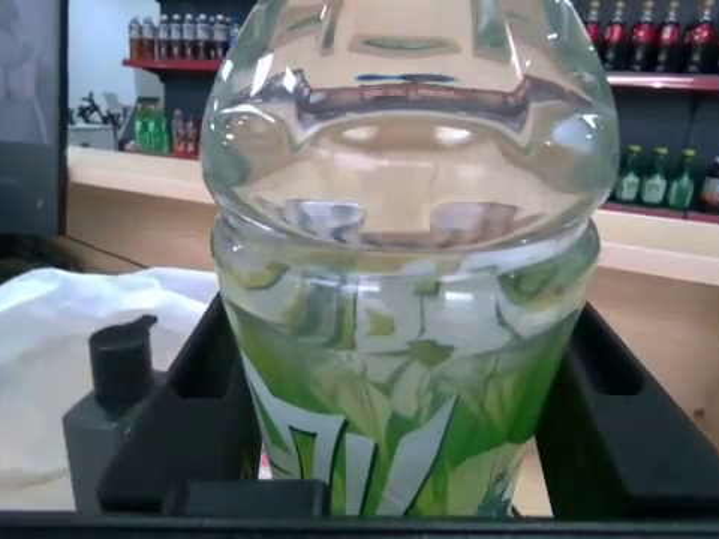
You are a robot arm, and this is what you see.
> Please report how much more distance separates the camera from point <692, 253> than from point <108, 334>.
8.1 centimeters.
> Estimate how far from the lens point <641, 195> is.
170.7 centimeters.
> Which lies at a shorter distance from the camera: point <165, 78> or point <80, 425>?
Point <80, 425>.
> which of point <712, 108> and point <11, 29> does the camera see from farther away
Point <712, 108>.
> Tell me the distance between point <11, 29> and point <692, 253>.
71.5 centimeters.
> Please give distance of point <80, 425> from point <108, 334>.
5.1 centimeters.
